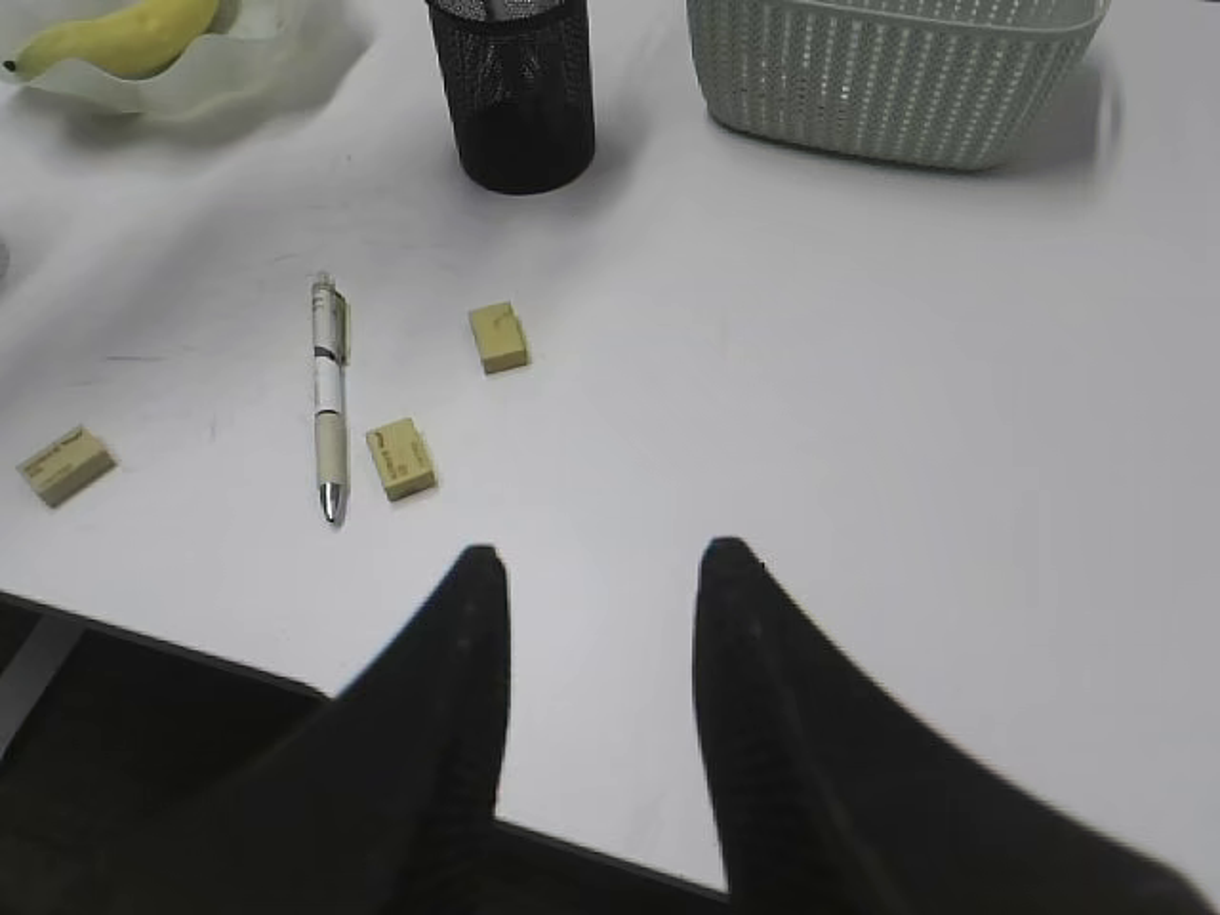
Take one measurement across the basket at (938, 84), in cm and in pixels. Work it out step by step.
Physical span ≈ 17.3 cm
Edge pixels: (700, 84), (1058, 84)
Span in pixels = 1058 - 700 = 358 px
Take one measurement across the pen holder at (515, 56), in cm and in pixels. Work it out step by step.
Physical span ≈ 7.0 cm
Edge pixels: (448, 99), (589, 90)
Span in pixels = √((589 - 448)² + (99 - 90)²) = 141 px
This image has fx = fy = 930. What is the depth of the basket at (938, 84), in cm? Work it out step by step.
Distance from the camera = focal length · physical span / span in pixels = 930 · 17.3 / 358 = 44.9 cm
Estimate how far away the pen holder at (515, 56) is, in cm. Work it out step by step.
Distance from the camera = focal length · physical span / span in pixels = 930 · 7.0 / 141 = 46.2 cm
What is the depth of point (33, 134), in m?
0.55
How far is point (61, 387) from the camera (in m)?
0.43
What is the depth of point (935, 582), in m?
0.35
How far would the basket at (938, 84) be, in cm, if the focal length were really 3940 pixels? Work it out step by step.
Distance from the camera = focal length · physical span / span in pixels = 3940 · 17.3 / 358 = 190.4 cm
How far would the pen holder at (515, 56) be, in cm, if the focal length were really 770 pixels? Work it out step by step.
Distance from the camera = focal length · physical span / span in pixels = 770 · 7.0 / 141 = 38.2 cm
